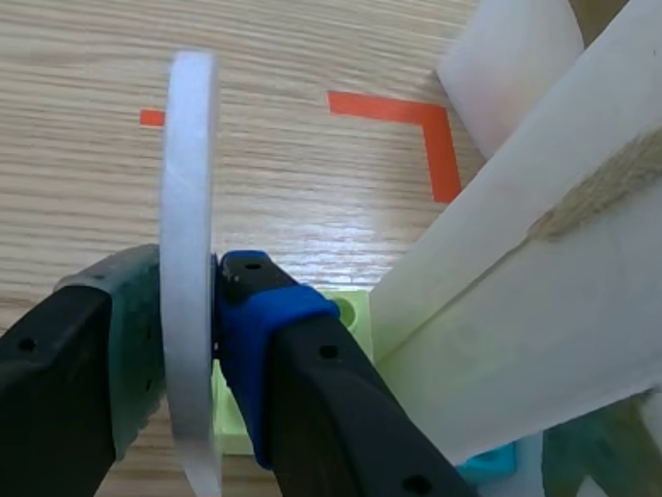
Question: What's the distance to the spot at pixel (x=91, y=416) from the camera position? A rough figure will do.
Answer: 9 centimetres

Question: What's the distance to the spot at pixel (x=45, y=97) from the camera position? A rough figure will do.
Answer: 19 centimetres

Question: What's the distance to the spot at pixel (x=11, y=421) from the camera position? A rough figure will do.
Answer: 7 centimetres

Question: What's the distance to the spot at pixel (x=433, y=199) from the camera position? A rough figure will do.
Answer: 22 centimetres

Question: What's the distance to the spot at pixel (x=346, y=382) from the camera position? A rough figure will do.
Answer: 8 centimetres

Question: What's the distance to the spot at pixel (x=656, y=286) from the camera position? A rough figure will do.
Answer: 9 centimetres

